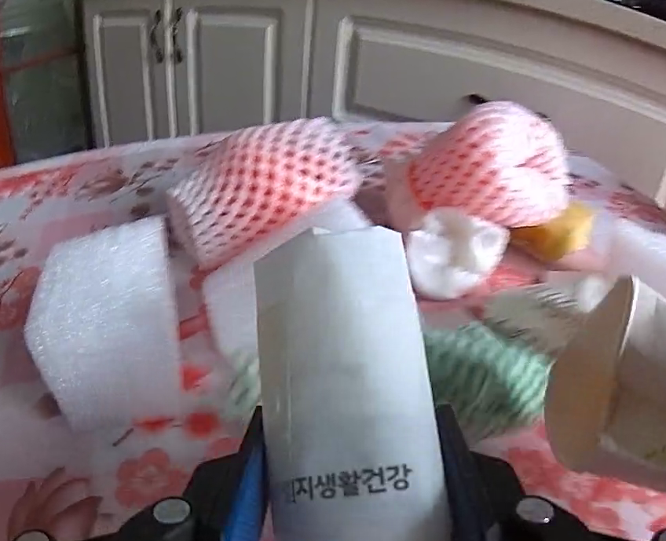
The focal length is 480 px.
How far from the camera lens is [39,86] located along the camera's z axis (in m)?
1.253

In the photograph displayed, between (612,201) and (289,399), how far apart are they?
0.440 metres

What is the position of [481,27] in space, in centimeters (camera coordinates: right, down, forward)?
(22.2, -37.9, 65.6)

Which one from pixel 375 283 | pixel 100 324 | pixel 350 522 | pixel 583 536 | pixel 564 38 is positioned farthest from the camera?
pixel 564 38

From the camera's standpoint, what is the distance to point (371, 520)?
3.34 inches

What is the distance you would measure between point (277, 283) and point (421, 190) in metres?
0.187

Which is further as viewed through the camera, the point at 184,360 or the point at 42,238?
the point at 42,238

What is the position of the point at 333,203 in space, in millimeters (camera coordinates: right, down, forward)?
(0, -33, 236)

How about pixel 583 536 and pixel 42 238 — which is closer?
pixel 583 536

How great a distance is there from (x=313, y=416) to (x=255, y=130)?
0.207 m

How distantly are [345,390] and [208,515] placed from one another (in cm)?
3.8

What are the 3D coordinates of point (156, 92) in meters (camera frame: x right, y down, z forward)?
(-0.436, -0.443, 1.087)

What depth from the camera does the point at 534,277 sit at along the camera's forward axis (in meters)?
0.299

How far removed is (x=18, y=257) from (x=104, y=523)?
0.713 feet

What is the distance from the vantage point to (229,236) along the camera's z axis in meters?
0.260

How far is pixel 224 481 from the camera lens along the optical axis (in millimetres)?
89

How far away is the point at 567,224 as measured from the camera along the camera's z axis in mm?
298

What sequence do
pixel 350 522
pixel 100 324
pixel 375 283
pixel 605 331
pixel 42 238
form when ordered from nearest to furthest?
pixel 350 522 → pixel 375 283 → pixel 605 331 → pixel 100 324 → pixel 42 238

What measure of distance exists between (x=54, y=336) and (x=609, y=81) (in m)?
0.739

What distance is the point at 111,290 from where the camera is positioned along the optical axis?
0.549 ft

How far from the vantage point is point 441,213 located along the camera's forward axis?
0.267 metres

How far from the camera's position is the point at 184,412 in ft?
0.650

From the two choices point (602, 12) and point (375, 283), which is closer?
point (375, 283)
